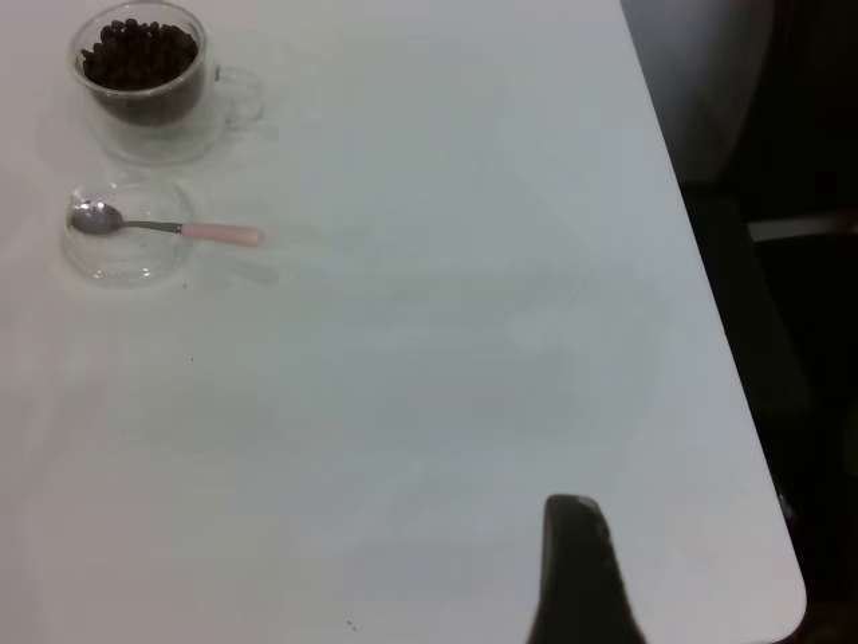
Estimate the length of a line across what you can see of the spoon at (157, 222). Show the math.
Real size ≈ 12.4 cm
Opposite edges: (70, 216), (257, 230)
Size in the image = √((257 − 70)² + (230 − 216)²) = 188 px
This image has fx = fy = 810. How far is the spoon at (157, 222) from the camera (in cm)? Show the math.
Depth = focal length × real size / size in the image = 810 × 12.4 / 188 = 53.4 cm
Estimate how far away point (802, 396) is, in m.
0.764
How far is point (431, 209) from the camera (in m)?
0.569
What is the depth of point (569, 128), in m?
0.608
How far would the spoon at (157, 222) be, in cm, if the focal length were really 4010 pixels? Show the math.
Depth = focal length × real size / size in the image = 4010 × 12.4 / 188 = 264.5 cm
